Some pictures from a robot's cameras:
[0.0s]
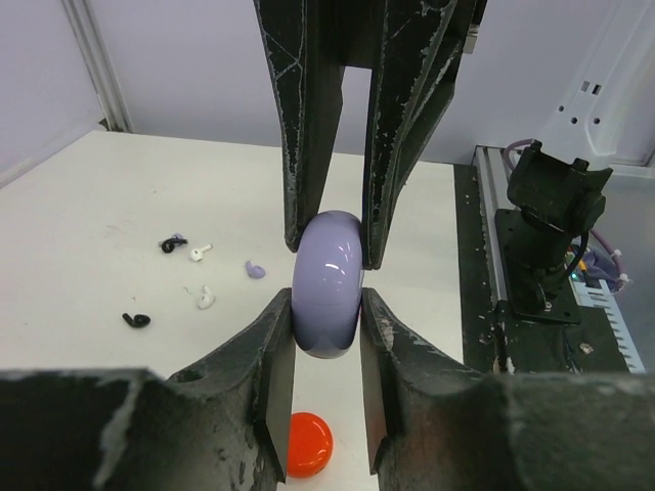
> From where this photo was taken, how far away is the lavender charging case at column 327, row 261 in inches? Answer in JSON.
{"answer_in": 4.7}
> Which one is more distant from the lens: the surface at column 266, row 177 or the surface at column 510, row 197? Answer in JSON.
{"answer": "surface at column 266, row 177"}
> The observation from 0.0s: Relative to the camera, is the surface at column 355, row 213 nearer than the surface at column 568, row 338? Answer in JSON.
{"answer": false}
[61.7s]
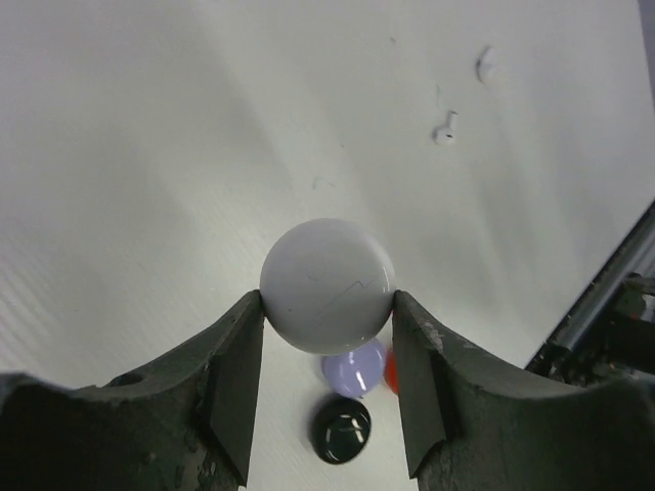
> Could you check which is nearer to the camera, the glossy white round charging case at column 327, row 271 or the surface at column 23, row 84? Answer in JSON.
{"answer": "glossy white round charging case at column 327, row 271"}
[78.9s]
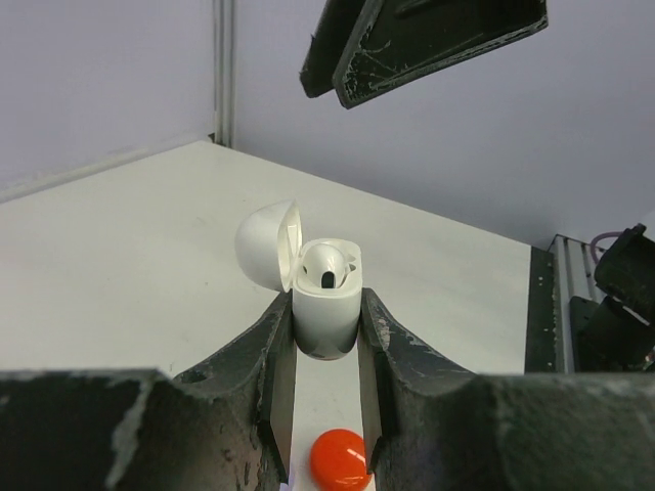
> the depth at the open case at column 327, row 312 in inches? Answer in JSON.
{"answer_in": 4.3}
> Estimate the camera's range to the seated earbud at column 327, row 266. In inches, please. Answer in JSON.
{"answer_in": 4.8}
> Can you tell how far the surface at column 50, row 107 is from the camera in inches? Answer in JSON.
{"answer_in": 22.5}
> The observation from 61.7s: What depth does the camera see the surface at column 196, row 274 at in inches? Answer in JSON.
{"answer_in": 9.4}
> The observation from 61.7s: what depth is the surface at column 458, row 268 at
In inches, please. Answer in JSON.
{"answer_in": 14.3}
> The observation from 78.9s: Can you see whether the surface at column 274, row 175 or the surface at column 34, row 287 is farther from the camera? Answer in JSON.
{"answer": "surface at column 274, row 175"}
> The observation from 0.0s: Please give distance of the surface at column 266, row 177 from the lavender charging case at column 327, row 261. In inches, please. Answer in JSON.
{"answer_in": 21.6}
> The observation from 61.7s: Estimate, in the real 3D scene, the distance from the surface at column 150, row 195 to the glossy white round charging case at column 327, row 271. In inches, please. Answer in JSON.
{"answer_in": 5.4}
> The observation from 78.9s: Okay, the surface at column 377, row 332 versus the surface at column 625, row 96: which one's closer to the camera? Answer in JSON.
{"answer": "surface at column 377, row 332"}
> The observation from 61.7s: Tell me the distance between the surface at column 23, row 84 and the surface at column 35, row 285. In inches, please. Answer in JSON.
{"answer_in": 3.8}
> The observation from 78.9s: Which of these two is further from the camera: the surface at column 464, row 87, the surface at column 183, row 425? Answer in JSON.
{"answer": "surface at column 464, row 87"}
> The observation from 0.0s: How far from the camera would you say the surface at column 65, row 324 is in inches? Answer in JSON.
{"answer_in": 16.4}
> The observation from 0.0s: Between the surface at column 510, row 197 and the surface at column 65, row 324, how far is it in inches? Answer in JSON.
{"answer_in": 19.5}
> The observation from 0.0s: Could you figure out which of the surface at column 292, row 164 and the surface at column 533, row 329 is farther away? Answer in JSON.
{"answer": "surface at column 533, row 329"}
